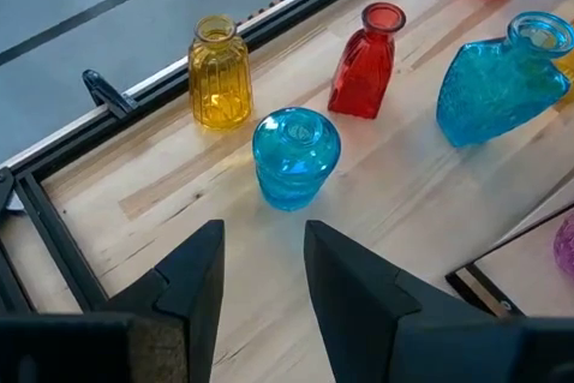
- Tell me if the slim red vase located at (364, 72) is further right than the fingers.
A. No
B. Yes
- B
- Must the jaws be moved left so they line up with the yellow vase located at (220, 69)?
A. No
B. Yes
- B
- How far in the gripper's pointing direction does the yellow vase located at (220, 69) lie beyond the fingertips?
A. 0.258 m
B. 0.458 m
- A
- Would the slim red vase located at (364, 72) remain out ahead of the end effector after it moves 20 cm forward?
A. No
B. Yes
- B
